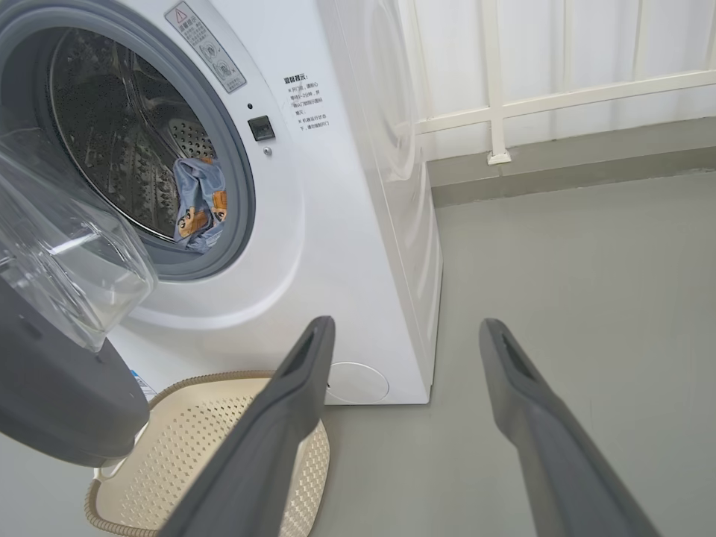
Question: Is the white railing located at column 591, row 94 or the spot at pixel column 104, row 160 the nearer one?
[A] the white railing located at column 591, row 94
[B] the spot at pixel column 104, row 160
Answer: [B]

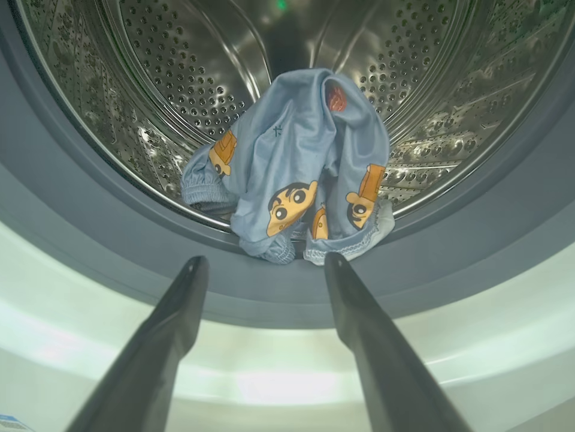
Question: Is the clothes located at column 305, row 173 or the grey gasket located at column 71, row 227 the nearer one?
[A] the clothes
[B] the grey gasket
Answer: [B]

